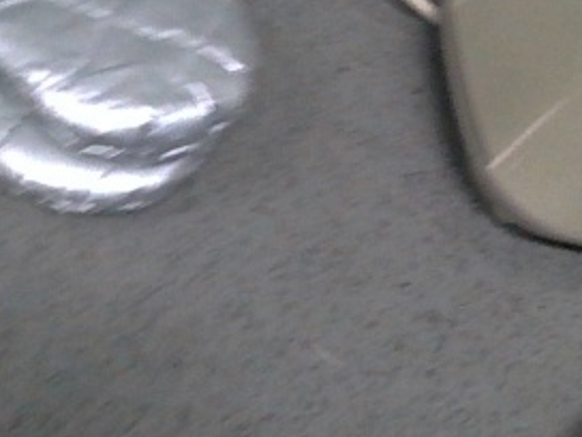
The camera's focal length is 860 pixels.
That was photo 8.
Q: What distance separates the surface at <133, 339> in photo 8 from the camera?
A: Approximately 29.2 centimeters.
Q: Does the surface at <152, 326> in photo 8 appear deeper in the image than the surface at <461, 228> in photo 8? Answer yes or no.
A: No.
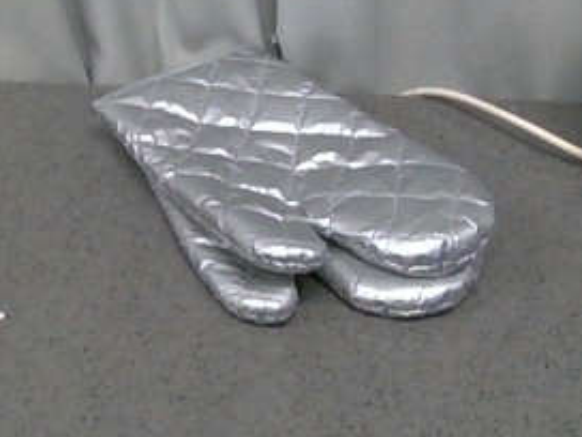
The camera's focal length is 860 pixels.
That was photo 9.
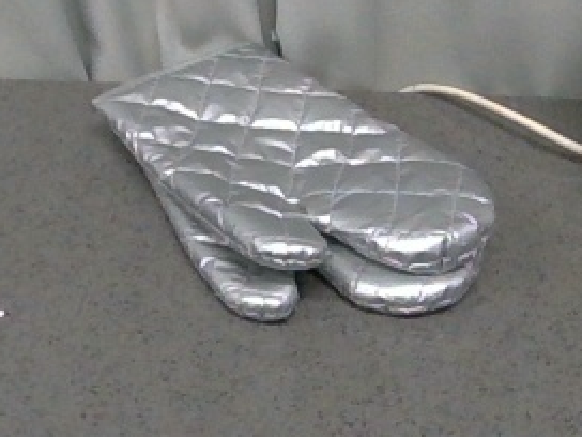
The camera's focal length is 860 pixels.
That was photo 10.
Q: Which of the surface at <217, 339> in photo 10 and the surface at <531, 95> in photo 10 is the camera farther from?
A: The surface at <531, 95> in photo 10.
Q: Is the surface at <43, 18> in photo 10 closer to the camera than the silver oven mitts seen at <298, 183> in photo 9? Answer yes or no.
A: No.
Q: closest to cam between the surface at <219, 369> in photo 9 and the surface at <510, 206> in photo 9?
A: The surface at <219, 369> in photo 9.
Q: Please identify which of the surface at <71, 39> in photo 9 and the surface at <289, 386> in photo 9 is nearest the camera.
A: The surface at <289, 386> in photo 9.
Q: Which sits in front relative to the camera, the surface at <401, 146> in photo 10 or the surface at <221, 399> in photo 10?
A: The surface at <221, 399> in photo 10.
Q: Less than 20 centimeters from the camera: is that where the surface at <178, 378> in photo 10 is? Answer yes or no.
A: No.
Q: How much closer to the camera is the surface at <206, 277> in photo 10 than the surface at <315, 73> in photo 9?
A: 16.8 centimeters.
